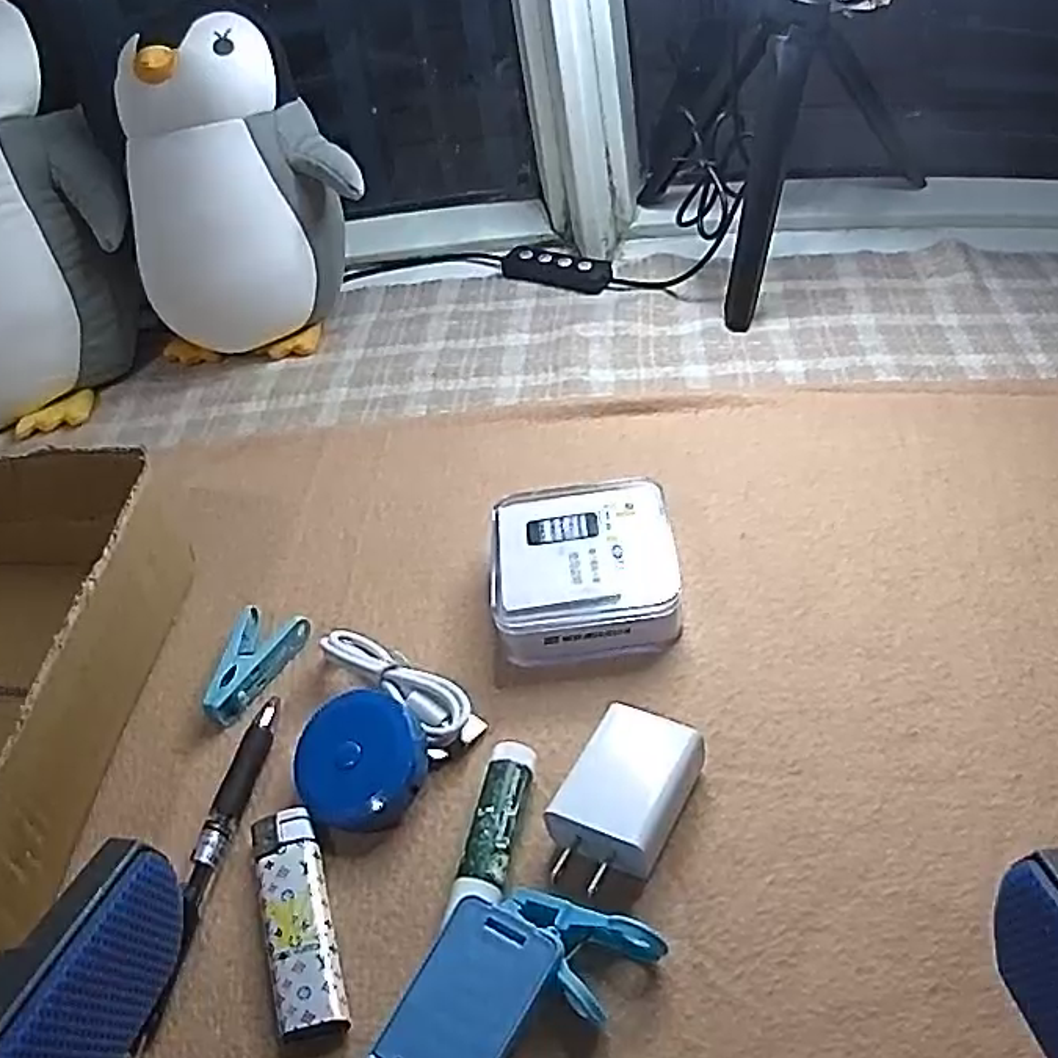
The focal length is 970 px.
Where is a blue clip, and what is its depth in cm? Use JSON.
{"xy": [251, 668], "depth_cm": 36.5}
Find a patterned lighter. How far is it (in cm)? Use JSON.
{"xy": [304, 964], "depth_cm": 27.8}
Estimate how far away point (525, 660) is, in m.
0.363
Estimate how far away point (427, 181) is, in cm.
60.4
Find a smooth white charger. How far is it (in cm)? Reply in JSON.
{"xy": [635, 773], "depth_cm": 30.2}
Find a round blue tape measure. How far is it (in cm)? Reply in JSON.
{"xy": [356, 759], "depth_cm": 32.1}
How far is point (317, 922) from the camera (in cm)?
28.9
